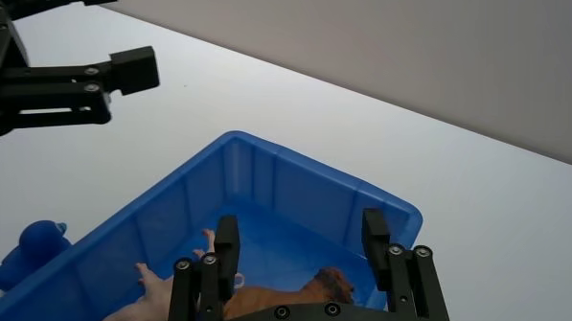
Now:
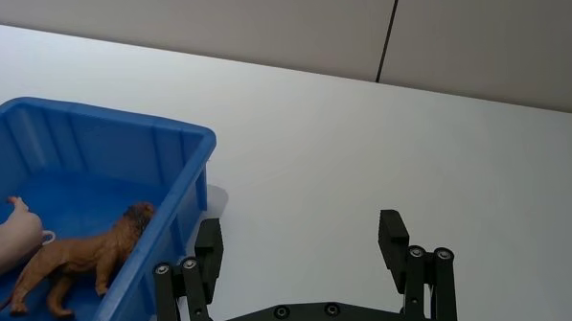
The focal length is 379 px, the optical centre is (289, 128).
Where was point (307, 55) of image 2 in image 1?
[501, 122]
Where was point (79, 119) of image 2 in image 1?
[283, 163]
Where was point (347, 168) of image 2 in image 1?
[552, 279]
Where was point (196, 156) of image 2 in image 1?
[404, 239]
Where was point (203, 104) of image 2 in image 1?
[384, 158]
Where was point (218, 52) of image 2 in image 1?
[400, 100]
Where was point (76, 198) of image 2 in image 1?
[262, 236]
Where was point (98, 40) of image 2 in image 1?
[284, 68]
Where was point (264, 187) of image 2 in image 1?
[450, 276]
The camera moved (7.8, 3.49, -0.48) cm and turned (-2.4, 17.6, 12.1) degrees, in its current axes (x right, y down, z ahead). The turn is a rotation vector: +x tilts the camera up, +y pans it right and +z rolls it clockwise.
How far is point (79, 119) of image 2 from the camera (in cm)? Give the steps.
In image 1: (283, 163)
Lens distortion: small
Corrected for the turn = (283, 163) rotated by (2.4, -17.6, -12.1) degrees = (170, 162)
Shift in x = 170 - 79 = 91 px
Pixels from centre = 170 - 289 = -119 px
Depth = (focal length · move right - pixels from centre · move ahead) / shift = (379 · 7.8 - (-119) · (-0.48)) / 91 = (2956.2 - 57.12) / 91 = 2899.08 / 91 = 31.9 cm
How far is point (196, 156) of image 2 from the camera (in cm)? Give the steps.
In image 1: (404, 239)
Lens distortion: small
Corrected for the turn = (404, 239) rotated by (2.4, -17.6, -12.1) degrees = (302, 204)
Shift in x = 302 - 196 = 106 px
Pixels from centre = 302 - 289 = 13 px
Depth = (focal length · move right - pixels from centre · move ahead) / shift = (379 · 7.8 - 13 · (-0.48)) / 106 = (2956.2 - (-6.24)) / 106 = 2962.44 / 106 = 27.9 cm
